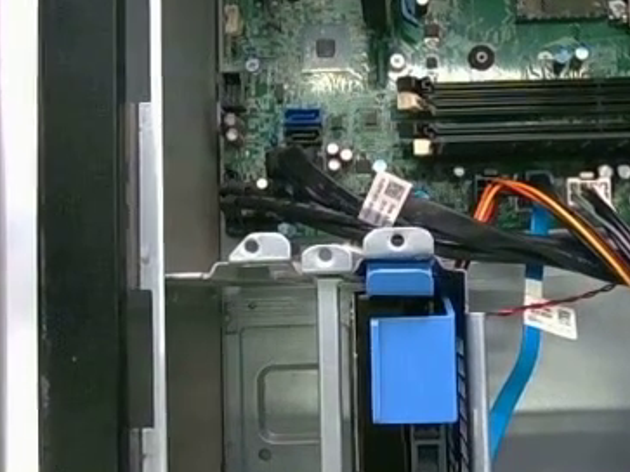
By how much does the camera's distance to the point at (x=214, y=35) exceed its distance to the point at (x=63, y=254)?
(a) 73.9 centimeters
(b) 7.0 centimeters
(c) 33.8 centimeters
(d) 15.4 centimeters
d
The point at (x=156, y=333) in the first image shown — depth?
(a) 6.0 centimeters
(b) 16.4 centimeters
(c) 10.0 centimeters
b
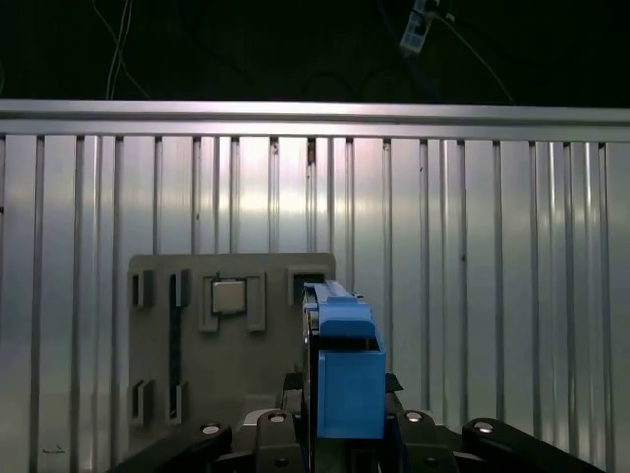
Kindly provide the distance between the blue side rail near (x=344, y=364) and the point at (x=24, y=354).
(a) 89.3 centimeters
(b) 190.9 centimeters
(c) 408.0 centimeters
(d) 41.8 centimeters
d
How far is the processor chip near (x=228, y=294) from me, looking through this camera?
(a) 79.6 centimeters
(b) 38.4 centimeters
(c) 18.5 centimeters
b
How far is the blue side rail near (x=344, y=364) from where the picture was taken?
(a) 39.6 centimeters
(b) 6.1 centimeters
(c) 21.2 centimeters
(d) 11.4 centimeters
d
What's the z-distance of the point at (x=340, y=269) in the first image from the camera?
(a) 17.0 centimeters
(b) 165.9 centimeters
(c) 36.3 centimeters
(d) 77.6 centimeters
a
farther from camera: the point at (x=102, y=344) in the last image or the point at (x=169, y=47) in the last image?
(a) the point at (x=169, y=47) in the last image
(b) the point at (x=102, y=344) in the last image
a
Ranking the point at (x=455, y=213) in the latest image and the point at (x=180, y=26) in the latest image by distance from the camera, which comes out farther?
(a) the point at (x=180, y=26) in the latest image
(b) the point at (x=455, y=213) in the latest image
a
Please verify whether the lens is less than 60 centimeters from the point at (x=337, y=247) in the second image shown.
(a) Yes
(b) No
a
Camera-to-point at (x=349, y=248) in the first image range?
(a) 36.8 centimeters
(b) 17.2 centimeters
b
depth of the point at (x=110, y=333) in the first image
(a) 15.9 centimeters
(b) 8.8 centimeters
a
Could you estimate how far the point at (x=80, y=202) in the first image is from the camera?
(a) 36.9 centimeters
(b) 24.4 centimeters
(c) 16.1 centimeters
c
